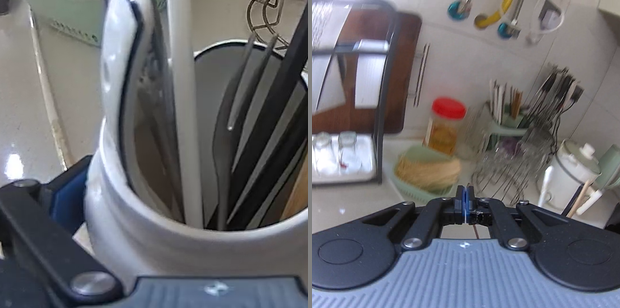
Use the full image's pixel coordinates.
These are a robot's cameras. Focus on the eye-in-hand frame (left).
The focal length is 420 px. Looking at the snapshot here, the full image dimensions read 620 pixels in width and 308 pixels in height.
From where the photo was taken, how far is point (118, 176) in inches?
3.86

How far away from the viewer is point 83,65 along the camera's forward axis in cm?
33.7

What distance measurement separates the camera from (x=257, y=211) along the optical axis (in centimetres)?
11.1

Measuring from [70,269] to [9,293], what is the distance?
0.038ft

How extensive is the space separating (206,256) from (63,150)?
201 millimetres

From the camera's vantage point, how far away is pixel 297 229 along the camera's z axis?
90 millimetres

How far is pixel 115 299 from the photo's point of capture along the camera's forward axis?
63 millimetres

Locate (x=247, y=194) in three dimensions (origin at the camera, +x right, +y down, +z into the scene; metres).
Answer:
(0.024, 0.011, 0.110)

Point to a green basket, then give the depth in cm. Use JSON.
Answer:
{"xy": [64, 5], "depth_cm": 30.3}

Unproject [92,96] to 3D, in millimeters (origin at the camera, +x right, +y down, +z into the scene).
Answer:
(-46, -42, 313)

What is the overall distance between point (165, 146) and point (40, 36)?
0.304 meters

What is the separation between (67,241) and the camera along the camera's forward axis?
2.95 inches

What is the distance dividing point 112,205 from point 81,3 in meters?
0.227

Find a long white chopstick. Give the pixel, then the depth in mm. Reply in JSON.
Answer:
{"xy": [50, 96], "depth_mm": 312}

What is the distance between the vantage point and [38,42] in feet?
1.174

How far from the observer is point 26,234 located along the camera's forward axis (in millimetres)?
77
